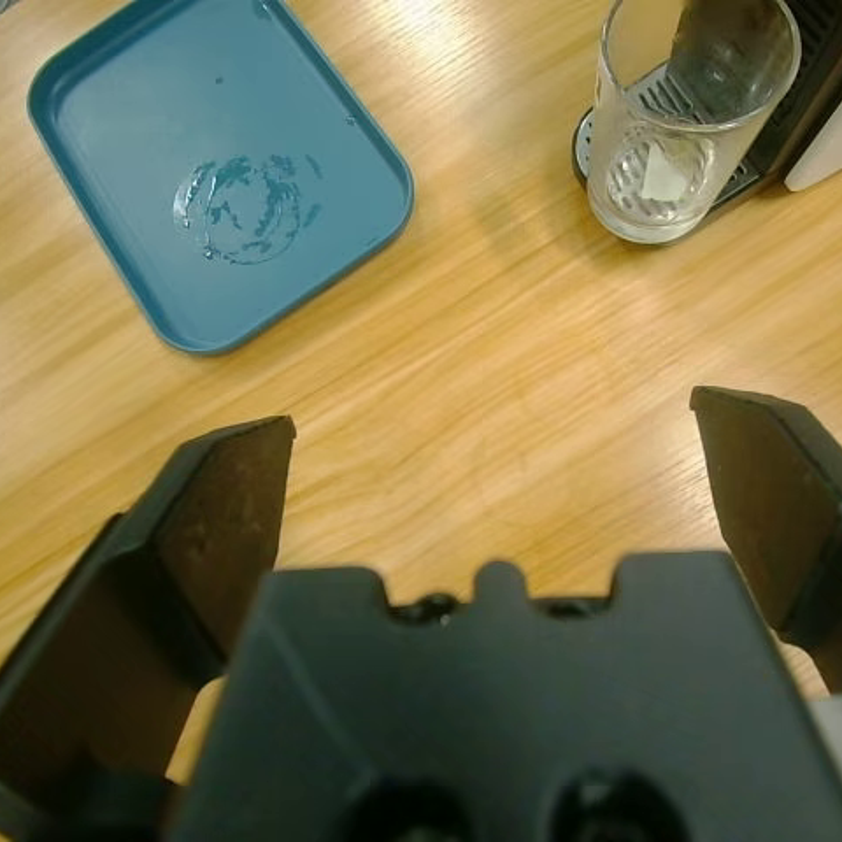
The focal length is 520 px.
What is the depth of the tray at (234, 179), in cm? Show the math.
Actual size ≈ 17.1 cm
Opposite edges: (97, 232), (336, 73)
Size in the image = √((336 - 97)² + (232 - 73)²) = 287 px
Distance = focal length · actual size / size in the image = 520 · 17.1 / 287 = 31.0 cm
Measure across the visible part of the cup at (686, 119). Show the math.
Actual size ≈ 6.2 cm
Opposite edges: (595, 113), (763, 125)
Size in the image = √((763 - 595)² + (125 - 113)²) = 168 px
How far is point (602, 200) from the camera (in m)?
0.257
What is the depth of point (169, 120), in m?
0.317
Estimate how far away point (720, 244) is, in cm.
29.0
